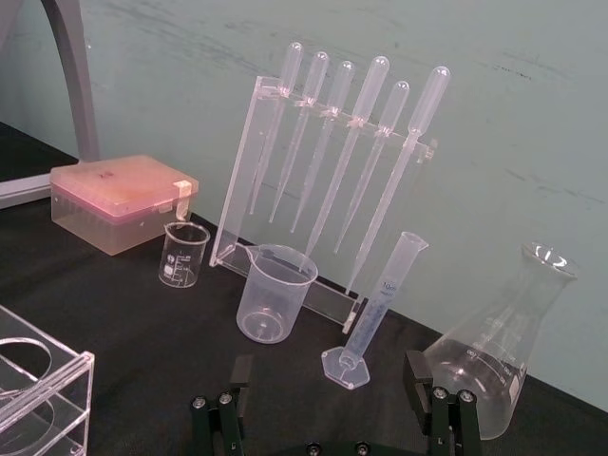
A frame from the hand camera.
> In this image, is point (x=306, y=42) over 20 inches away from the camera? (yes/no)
Yes.
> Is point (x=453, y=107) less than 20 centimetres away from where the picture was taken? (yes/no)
No.
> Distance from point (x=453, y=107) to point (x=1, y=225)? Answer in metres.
It's about 0.569 metres.
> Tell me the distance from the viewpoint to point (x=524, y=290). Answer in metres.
0.263 metres, roughly.
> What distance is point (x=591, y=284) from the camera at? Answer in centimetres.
The camera is 56.6 centimetres from point (x=591, y=284).
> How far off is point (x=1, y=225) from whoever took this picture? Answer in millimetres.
It's about 332 millimetres away.
